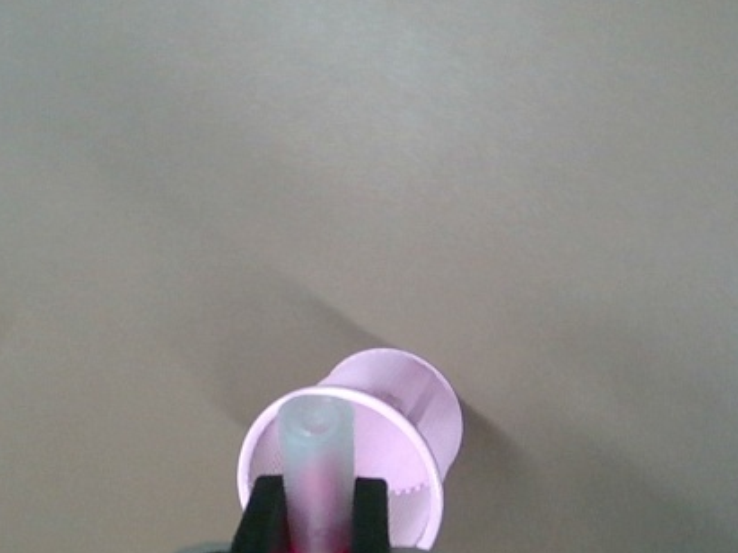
the depth at the pink marker at <315, 528>? (Unit: mm) In camera coordinates, the pink marker at <315, 528> has a depth of 147 mm.
Can you estimate how far the spot at pixel <528, 298> is from the spot at pixel <175, 449>? (Unit: mm) As the crow flies, the spot at pixel <175, 449> to the spot at pixel <528, 298> is 228 mm.
How far into the scene is the spot at pixel <582, 219>, counting from the camera? (Unit: mm) The spot at pixel <582, 219> sits 343 mm from the camera.
Camera distance of the spot at pixel <175, 449>? (Unit: mm) The distance from the camera to the spot at pixel <175, 449> is 418 mm.
How far is the pink marker at <315, 528> located from the spot at pixel <460, 31>? (Unit: mm) Taking depth into account, the pink marker at <315, 528> and the spot at pixel <460, 31> are 273 mm apart.
